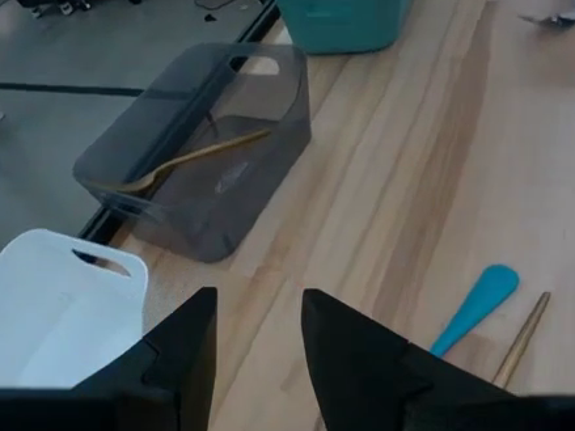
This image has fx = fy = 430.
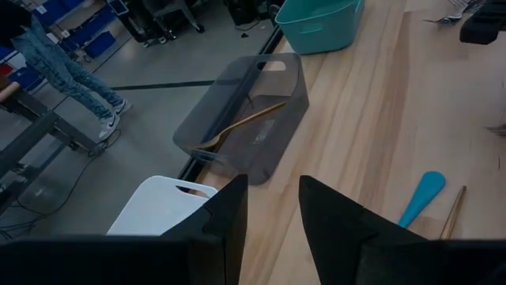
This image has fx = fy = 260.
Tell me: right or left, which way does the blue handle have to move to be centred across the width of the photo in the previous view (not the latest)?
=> left
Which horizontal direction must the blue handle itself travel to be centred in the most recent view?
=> left
